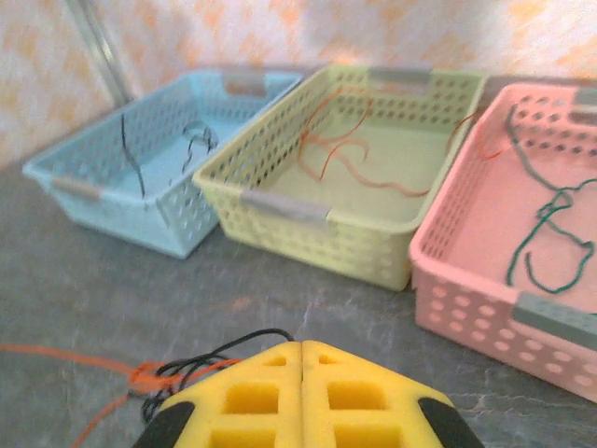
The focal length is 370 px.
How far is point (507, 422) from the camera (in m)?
0.222
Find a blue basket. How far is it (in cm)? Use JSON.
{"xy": [147, 148], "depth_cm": 52.6}
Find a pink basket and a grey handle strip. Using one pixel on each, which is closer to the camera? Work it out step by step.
Pink basket: pixel (481, 215), depth ≈ 35.5 cm
Grey handle strip: pixel (569, 324), depth ≈ 17.7 cm
Comparison: 17.7 < 35.5
Closer: grey handle strip
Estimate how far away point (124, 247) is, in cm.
40.0
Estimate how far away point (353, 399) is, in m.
0.073
